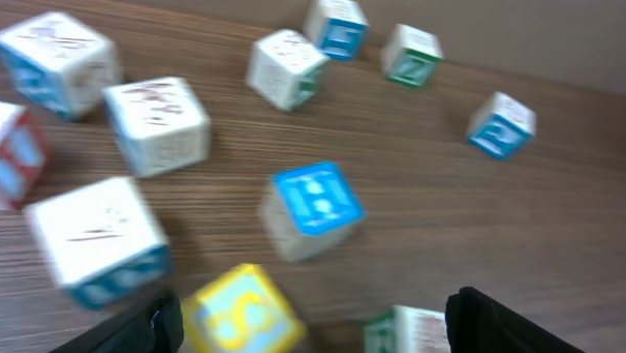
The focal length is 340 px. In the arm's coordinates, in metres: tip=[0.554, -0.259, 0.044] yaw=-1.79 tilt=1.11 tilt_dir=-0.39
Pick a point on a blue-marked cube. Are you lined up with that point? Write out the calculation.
Blue-marked cube: at (314, 207)
Where the gripper would land if it went straight down: (297, 322)
Offset right in the picture ≈ 0.005 m
Offset up in the picture ≈ 0.045 m
Picture right, in the arm's axes = (cos(yaw), sin(yaw)) = (cos(-1.79), sin(-1.79)) = (-0.217, -0.976)
Picture up, in the arm's axes = (-sin(yaw), cos(yaw)) = (0.976, -0.217)
Move = offset right × picture right + offset up × picture up = 0.005 × (-0.217, -0.976) + 0.045 × (0.976, -0.217) = (0.043, -0.015) m
Goal = tip + move = (0.554, -0.259) + (0.043, -0.015) = (0.597, -0.274) m
Length of the move = √(0.043² + (-0.015)²) = 0.046 m
Lined up (within 0.02 m)? 0.046 ≥ 0.02, so no
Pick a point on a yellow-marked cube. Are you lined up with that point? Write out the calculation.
Yellow-marked cube: at (242, 321)
Where the gripper would land if it went straight down: (297, 322)
Offset right in the picture ≈ -0.018 m
Offset up in the picture ≈ -0.001 m
Picture right, in the arm's axes = (cos(yaw), sin(yaw)) = (cos(-1.79), sin(-1.79)) = (-0.217, -0.976)
Picture up, in the arm's axes = (-sin(yaw), cos(yaw)) = (0.976, -0.217)
Move = offset right × picture right + offset up × picture up = -0.018 × (-0.217, -0.976) + (-0.001) × (0.976, -0.217) = (0.003, 0.018) m
Goal = tip + move = (0.554, -0.259) + (0.003, 0.018) = (0.557, -0.241) m
Length of the move = √(0.003² + 0.018²) = 0.018 m
Lined up (within 0.02 m)? 0.018 < 0.02, so yes
